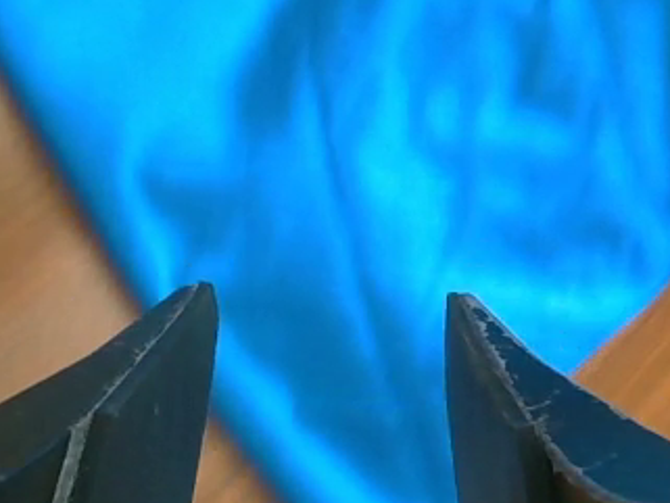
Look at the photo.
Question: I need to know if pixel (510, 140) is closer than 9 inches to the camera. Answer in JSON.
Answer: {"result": false}

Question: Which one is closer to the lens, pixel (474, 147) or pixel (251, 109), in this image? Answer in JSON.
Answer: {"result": "pixel (251, 109)"}

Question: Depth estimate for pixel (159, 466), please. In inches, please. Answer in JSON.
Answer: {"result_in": 4.4}

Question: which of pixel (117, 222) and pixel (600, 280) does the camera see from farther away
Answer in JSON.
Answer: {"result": "pixel (600, 280)"}

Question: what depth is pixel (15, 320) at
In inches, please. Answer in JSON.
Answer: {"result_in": 9.3}

